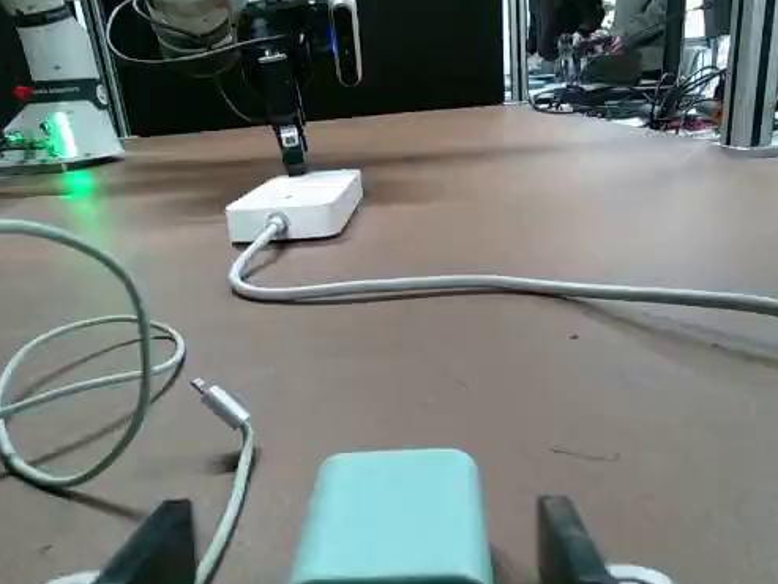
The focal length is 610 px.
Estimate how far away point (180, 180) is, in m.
0.846
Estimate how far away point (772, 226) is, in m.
0.405
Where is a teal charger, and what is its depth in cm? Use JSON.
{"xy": [389, 531], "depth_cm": 12.8}
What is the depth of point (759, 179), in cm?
55.8
